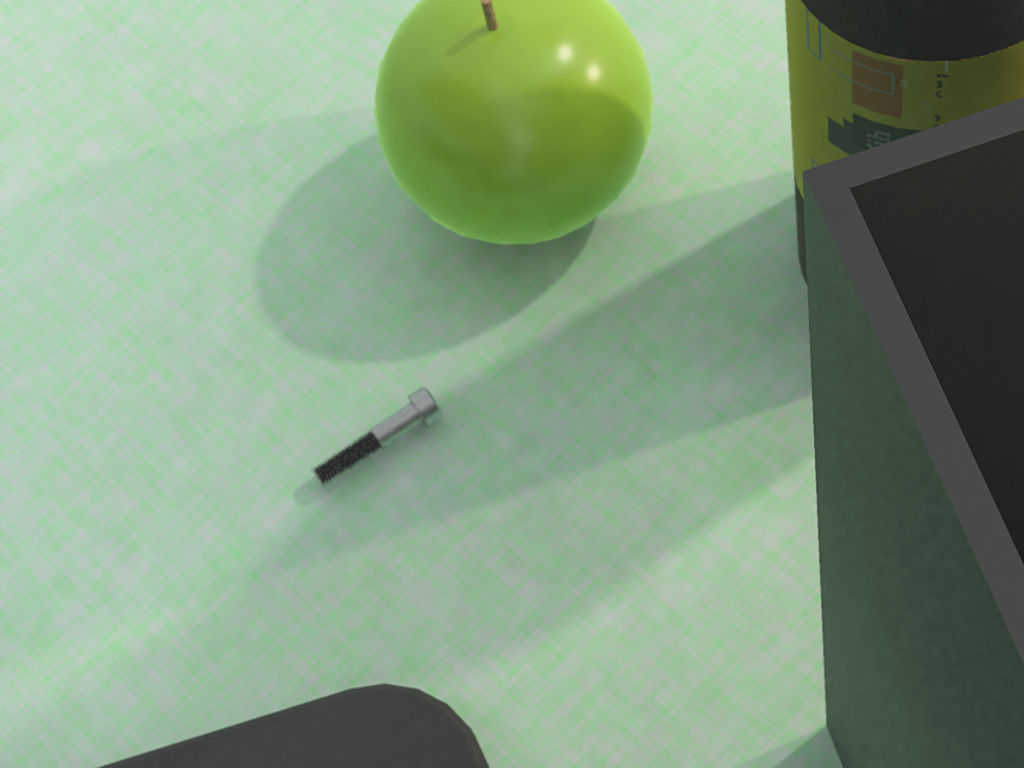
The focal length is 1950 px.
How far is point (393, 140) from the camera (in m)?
0.465
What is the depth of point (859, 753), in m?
0.383
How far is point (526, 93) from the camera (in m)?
0.448
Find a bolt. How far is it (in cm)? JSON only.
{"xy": [382, 434], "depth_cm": 47.2}
